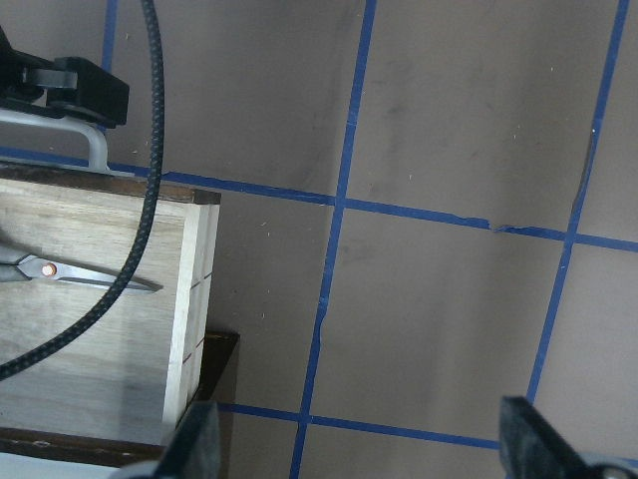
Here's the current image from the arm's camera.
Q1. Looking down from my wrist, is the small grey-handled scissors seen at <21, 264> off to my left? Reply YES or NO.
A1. YES

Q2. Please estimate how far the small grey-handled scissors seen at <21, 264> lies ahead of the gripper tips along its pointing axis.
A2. about 0.191 m

